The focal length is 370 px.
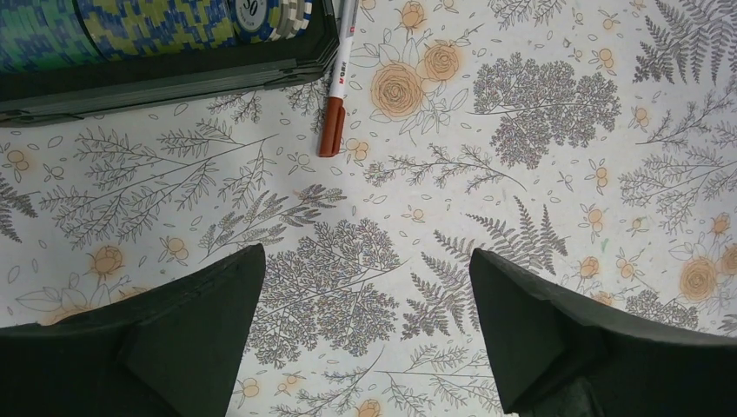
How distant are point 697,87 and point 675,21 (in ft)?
0.195

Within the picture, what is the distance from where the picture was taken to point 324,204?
0.896 feet

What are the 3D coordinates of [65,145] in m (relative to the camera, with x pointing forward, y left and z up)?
(0.240, 0.198, 0.044)

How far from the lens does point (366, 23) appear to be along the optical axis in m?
0.266

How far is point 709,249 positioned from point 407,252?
0.946ft

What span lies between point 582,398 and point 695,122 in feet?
1.212

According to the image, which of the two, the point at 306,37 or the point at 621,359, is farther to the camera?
the point at 306,37

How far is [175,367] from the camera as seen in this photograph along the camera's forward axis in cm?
8.5

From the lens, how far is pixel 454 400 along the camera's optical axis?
30.7 cm

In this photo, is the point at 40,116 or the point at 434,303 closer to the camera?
the point at 40,116

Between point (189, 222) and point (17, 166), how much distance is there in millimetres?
109

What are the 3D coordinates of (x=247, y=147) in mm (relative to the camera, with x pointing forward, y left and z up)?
(260, 86, 45)

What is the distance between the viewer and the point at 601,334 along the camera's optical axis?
6.9cm

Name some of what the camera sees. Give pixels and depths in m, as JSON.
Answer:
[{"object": "red-capped marker", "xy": [339, 82], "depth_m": 0.258}, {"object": "flowered counter", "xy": [539, 175], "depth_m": 0.302}]

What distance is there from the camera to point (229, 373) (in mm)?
120

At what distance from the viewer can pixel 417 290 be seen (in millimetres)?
292

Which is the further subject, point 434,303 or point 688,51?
point 688,51

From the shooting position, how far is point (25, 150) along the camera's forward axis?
0.236m
